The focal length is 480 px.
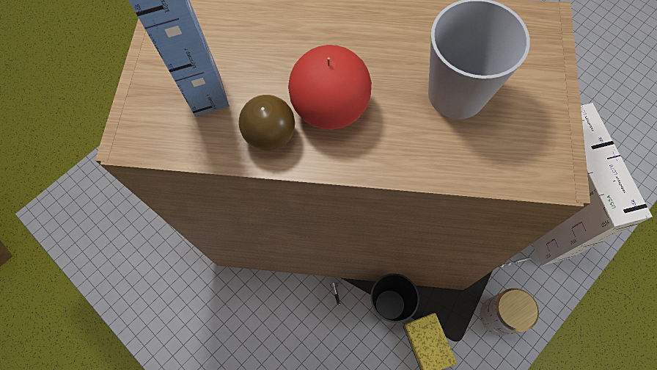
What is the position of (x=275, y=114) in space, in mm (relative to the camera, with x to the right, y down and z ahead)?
(-51, -67, 463)

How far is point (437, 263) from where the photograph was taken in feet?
2.527

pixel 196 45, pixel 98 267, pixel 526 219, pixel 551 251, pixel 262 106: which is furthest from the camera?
pixel 98 267

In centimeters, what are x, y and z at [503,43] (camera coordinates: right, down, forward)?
(17.2, -13.9, 47.3)

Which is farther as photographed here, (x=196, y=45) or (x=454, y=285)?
(x=454, y=285)

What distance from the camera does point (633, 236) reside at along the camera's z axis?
168.8cm

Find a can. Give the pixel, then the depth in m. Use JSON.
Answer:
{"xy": [509, 312], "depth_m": 0.831}

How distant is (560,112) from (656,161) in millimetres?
702

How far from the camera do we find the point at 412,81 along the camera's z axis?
53.5cm

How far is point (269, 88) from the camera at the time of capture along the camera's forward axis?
0.537 metres

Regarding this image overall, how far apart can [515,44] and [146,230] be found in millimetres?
827

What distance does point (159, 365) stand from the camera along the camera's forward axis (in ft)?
3.014

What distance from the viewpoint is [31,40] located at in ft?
6.792

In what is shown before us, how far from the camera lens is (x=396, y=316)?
93.5 cm

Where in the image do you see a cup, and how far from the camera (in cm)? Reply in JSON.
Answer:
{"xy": [475, 51], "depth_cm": 50.5}

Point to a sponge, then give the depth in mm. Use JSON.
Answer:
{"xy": [429, 343], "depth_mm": 885}

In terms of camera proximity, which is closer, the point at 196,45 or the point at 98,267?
the point at 196,45

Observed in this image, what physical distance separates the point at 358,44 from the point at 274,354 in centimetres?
62.4

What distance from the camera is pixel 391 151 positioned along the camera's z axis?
0.504 metres

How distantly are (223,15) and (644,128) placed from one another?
97.3 cm
